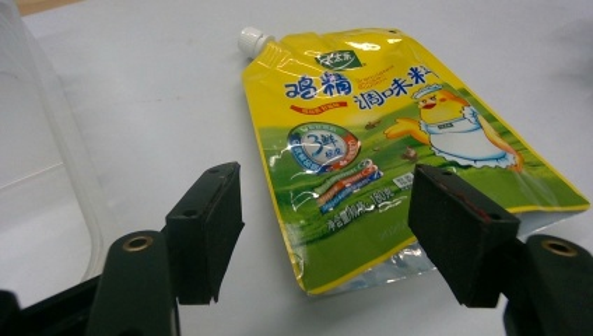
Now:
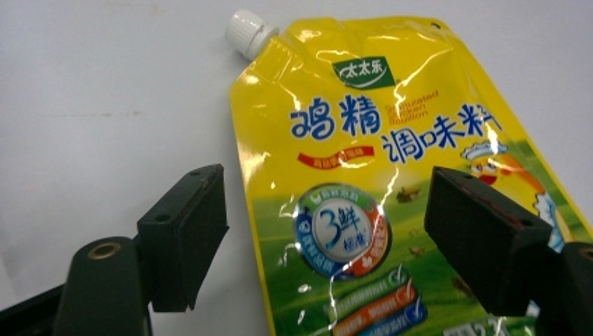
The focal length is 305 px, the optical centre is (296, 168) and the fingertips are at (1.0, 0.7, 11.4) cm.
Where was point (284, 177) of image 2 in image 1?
[280, 117]
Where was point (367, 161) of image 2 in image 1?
[342, 109]
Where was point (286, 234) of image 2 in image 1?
[282, 146]
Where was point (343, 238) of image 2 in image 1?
[325, 150]
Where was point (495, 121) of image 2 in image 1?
[434, 73]
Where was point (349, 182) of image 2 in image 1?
[329, 121]
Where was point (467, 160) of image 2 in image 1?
[416, 99]
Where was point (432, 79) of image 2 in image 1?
[389, 59]
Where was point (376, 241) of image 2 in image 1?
[350, 151]
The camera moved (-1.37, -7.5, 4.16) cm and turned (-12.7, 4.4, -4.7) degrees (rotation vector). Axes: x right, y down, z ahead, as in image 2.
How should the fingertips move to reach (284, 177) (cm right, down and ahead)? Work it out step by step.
In image 1: (280, 117)
Lens distortion: small
With the camera's turn undone = (280, 117) rotated by (12.7, -4.4, 4.7) degrees = (262, 41)
Shift in y = 41 - 177 = -136 px
Pixels from centre = 41 - 168 = -127 px
Depth = (focal length · move down - pixels from centre · move ahead) / shift = (305 · (-7.5) - (-127) · 4.16) / (-136) = (-2287.5 - (-528.32)) / (-136) = -1759.18 / (-136) = 12.9 cm
Right of the camera = (x - centre x) · depth / focal length = (284 - 296) · 12.9 / 305 = -0.5 cm
Down from the camera = (y - centre y) · depth / focal length = (177 - 168) · 12.9 / 305 = 0.4 cm
From the fingertips = (right, down, depth) - fingertips = (-0.5, 0.4, 12.9) - (1.0, 0.7, 11.4) = (-1.5, -0.3, 1.5) cm
Would the fingertips close on that exact spot? no
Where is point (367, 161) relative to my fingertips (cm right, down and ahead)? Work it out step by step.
In image 1: (342, 109)
Lens distortion: small
With the camera's turn undone = (342, 109) rotated by (12.7, -4.4, 4.7) degrees = (328, 39)
Shift in y = 39 - 161 = -122 px
Pixels from centre = 39 - 168 = -129 px
Depth = (focal length · move down - pixels from centre · move ahead) / shift = (305 · (-7.5) - (-129) · 4.16) / (-122) = (-2287.5 - (-536.64)) / (-122) = -1750.86 / (-122) = 14.4 cm
Right of the camera = (x - centre x) · depth / focal length = (367 - 296) · 14.4 / 305 = 3.4 cm
Down from the camera = (y - centre y) · depth / focal length = (161 - 168) · 14.4 / 305 = -0.3 cm
From the fingertips = (right, down, depth) - fingertips = (3.4, -0.3, 14.4) - (1.0, 0.7, 11.4) = (2.4, -1.0, 3.0) cm
Would the fingertips close on that exact spot? no
